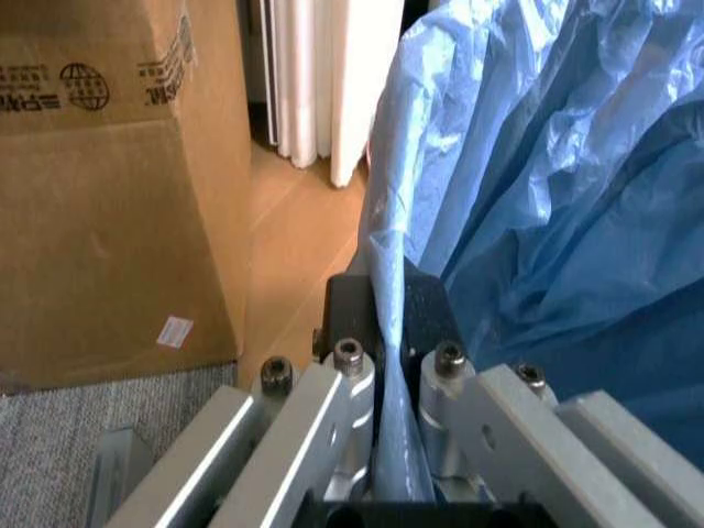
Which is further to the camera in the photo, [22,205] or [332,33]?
[332,33]

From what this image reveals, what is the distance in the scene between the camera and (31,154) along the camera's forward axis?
9.58 inches

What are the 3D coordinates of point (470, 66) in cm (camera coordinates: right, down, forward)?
(5.1, -6.2, 14.7)

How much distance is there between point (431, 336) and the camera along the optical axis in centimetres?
10.1

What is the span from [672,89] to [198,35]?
1.068ft

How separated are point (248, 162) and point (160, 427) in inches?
12.43

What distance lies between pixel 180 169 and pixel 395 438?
0.253 metres

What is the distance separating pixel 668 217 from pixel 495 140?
100 mm

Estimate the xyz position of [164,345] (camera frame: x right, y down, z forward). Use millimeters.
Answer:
(-217, 71, 417)

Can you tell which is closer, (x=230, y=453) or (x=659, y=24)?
(x=230, y=453)

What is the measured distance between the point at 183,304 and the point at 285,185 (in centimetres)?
30.4

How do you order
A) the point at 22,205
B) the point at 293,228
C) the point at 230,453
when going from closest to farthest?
1. the point at 230,453
2. the point at 22,205
3. the point at 293,228

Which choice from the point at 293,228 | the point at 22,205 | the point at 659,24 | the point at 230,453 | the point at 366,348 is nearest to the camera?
the point at 230,453

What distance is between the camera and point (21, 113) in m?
0.227

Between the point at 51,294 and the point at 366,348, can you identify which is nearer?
the point at 366,348

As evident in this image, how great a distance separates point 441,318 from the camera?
10.7 cm

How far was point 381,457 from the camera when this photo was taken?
96 millimetres

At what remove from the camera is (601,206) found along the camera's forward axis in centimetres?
20.1

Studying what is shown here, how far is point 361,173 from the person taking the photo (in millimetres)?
675

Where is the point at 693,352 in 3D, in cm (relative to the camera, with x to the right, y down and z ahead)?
(18.2, 3.4, 18.6)

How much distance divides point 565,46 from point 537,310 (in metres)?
0.130

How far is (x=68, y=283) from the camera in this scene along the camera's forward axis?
1.061 feet

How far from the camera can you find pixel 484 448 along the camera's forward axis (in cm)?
7.7
